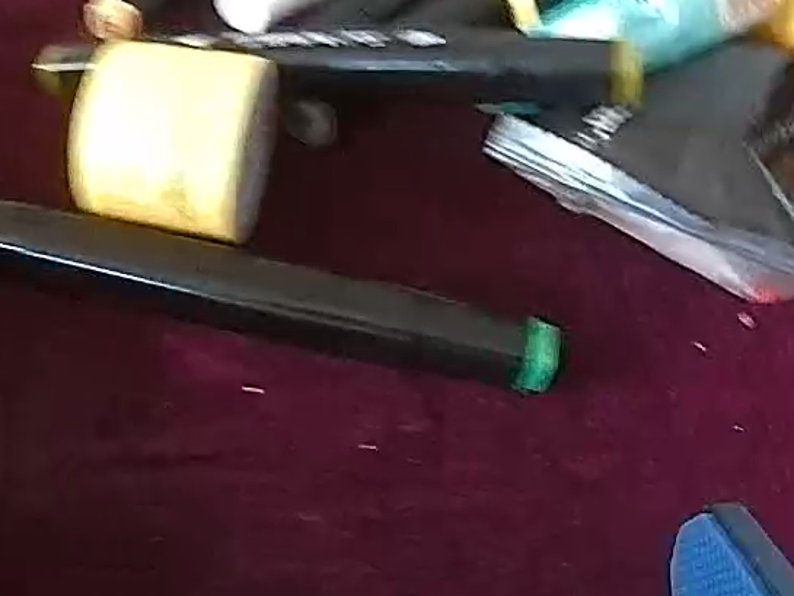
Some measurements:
What is the distance between the camera and the maroon cloth?
[A] 14.8 cm [B] 1.5 cm [C] 3.3 cm [D] 7.0 cm
A
I need the width of the squat yellow spool.
[A] 4.3 cm [B] 2.0 cm
A
